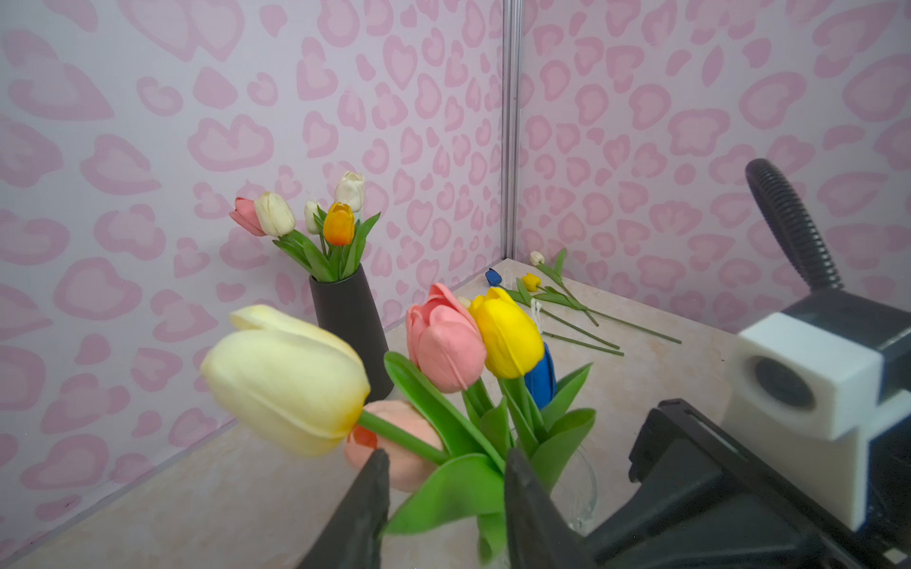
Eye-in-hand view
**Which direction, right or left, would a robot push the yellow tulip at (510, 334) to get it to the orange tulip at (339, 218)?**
Left

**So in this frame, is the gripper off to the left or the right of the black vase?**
Right

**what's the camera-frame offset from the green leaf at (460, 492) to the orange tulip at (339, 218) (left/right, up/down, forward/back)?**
0.112m left / 0.140m up / 0.200m forward

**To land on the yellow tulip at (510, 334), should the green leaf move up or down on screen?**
Up

